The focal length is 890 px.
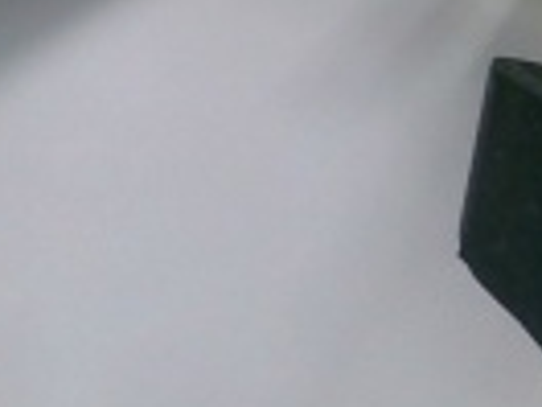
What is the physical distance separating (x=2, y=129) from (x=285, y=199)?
9.2 centimetres

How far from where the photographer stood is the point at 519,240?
0.353 feet

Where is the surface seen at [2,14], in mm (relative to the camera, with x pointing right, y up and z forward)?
(-79, 56, 253)

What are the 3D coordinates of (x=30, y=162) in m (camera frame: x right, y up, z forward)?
(-0.065, 0.011, 0.235)

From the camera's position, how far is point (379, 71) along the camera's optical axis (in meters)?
0.339

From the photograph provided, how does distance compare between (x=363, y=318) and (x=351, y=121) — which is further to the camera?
(x=351, y=121)

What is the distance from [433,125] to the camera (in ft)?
1.119

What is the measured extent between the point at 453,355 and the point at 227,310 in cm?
7.8

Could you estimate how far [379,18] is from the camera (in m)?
0.356

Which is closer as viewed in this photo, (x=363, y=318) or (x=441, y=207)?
(x=363, y=318)

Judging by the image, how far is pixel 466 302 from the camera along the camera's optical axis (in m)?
0.304

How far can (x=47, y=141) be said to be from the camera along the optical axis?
0.242 meters

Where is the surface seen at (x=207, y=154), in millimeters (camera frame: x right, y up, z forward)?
(-20, 15, 274)

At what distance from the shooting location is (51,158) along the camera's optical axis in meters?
0.240

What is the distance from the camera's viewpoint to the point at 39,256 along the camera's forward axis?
0.224 metres

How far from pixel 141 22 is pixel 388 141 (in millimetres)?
97

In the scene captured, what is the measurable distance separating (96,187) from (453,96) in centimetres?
16.6

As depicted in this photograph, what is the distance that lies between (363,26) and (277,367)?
0.151 meters

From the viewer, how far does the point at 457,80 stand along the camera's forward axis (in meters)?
0.364
